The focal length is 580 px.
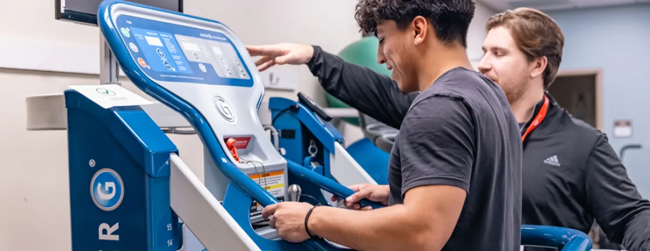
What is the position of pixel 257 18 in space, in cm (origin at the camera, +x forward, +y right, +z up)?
(322, -38, 59)

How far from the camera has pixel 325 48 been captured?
3906mm

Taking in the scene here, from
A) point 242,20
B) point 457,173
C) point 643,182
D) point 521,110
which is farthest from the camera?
point 643,182

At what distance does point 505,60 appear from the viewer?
1848mm

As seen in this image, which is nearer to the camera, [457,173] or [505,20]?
[457,173]

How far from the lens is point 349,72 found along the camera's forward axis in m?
2.02

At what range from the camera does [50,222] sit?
2.15 metres

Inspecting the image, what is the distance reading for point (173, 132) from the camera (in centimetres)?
173

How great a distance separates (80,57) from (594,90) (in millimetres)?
8642

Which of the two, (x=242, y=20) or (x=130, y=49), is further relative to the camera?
(x=242, y=20)

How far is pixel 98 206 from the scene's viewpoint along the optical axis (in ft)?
4.13

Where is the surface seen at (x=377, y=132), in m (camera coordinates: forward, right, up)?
(3.15, 0.29, -0.04)

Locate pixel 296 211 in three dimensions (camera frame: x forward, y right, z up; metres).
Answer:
(1.17, -0.06, -0.17)

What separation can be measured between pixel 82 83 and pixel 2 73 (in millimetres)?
357

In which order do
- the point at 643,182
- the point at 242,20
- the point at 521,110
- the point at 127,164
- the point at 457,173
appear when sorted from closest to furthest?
the point at 457,173, the point at 127,164, the point at 521,110, the point at 242,20, the point at 643,182

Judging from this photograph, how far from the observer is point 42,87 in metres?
2.10

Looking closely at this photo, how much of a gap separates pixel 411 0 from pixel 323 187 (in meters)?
0.67

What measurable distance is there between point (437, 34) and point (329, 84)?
87cm

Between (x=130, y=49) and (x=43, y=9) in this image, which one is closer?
(x=130, y=49)

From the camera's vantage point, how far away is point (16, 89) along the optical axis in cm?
200

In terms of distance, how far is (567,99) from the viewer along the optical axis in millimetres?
9242

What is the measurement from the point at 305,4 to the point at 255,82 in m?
2.10

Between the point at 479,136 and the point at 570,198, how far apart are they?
85 centimetres
